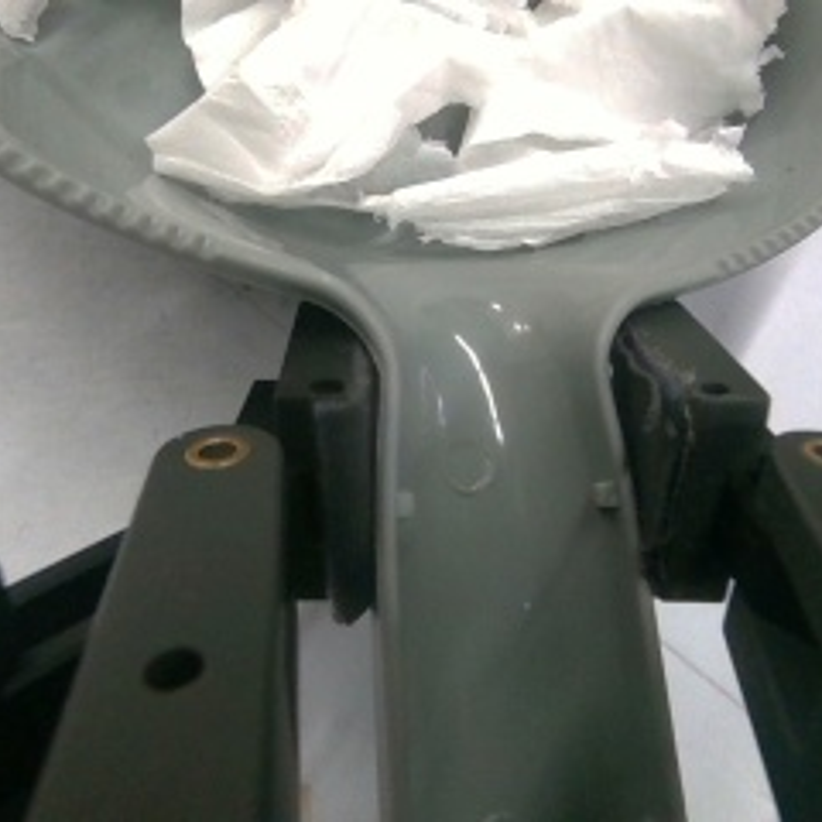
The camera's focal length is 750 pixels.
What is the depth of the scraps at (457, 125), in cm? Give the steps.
True size ≈ 8.9 cm
Opposite edges: (166, 125), (741, 125)
Apparent size = 741 − 166 = 575 px
Distance = focal length × true size / apparent size = 750 × 8.9 / 575 = 11.6 cm
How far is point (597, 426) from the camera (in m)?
0.088
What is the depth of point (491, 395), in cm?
9.0
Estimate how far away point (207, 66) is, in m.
0.106
